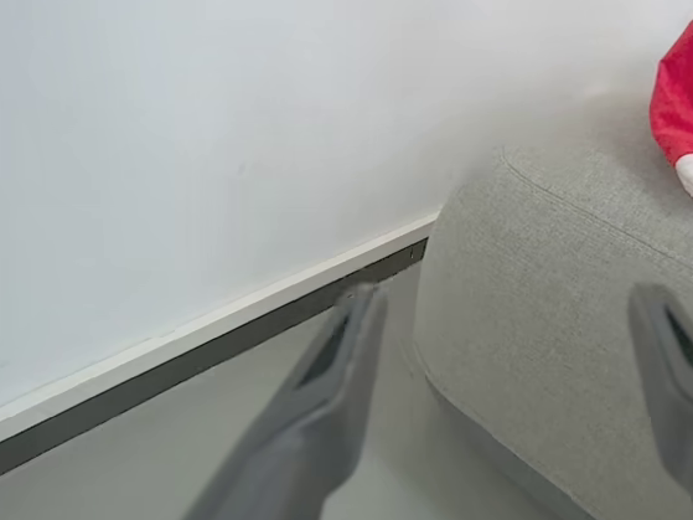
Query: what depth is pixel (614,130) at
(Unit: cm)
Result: 43.5 cm
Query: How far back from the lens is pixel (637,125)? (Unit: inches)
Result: 17.2 in
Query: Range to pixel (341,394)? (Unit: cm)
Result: 8.6 cm
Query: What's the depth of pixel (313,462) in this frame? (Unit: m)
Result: 0.081 m
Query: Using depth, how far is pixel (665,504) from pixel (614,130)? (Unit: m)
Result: 0.277 m
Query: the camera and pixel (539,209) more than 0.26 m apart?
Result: yep
